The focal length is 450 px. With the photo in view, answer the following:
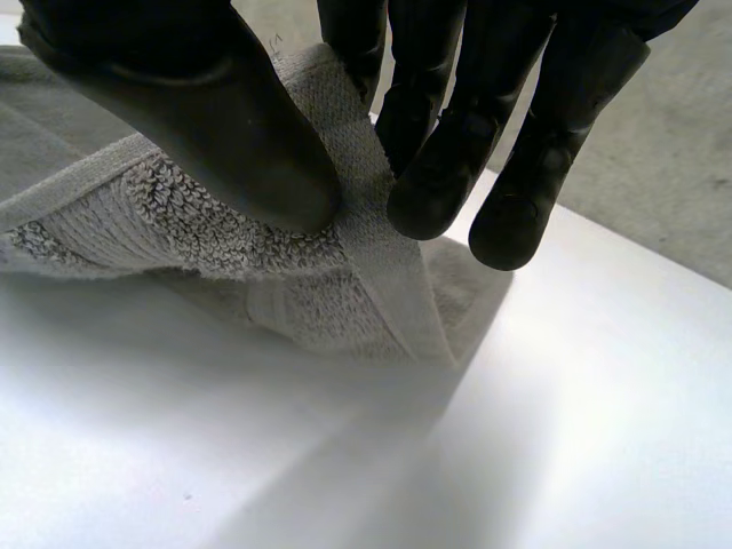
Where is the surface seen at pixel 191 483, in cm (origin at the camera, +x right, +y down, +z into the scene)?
(-7.1, 8.9, 18.7)

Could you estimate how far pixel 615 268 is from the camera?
1.650 ft

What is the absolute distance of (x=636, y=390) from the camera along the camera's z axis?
0.322m

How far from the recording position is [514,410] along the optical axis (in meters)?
0.273

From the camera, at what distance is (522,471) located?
0.777ft

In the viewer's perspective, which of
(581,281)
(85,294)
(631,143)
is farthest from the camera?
(631,143)

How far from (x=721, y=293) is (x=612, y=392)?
34.1cm

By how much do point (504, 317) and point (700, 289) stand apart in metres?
0.332

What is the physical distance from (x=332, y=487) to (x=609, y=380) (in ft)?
0.747

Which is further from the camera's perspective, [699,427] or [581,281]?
[581,281]

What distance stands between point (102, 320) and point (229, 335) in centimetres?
6.8

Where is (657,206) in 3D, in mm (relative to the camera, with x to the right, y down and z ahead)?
(380, -83, 575)

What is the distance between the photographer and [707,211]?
1.789 feet

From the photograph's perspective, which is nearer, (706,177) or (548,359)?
(548,359)

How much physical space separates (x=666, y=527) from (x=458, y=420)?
11.8cm

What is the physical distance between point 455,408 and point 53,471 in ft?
0.643

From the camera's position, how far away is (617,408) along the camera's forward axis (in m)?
0.299

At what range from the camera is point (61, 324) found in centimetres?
23.6

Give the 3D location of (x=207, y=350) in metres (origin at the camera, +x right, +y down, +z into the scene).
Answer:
(-0.085, 0.044, 0.247)

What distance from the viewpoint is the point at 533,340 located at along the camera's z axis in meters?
0.339

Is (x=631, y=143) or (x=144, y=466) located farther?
(x=631, y=143)

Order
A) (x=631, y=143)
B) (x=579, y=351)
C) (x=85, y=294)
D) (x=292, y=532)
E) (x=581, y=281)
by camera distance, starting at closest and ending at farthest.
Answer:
(x=292, y=532)
(x=85, y=294)
(x=579, y=351)
(x=581, y=281)
(x=631, y=143)

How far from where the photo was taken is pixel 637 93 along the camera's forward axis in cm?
55.1
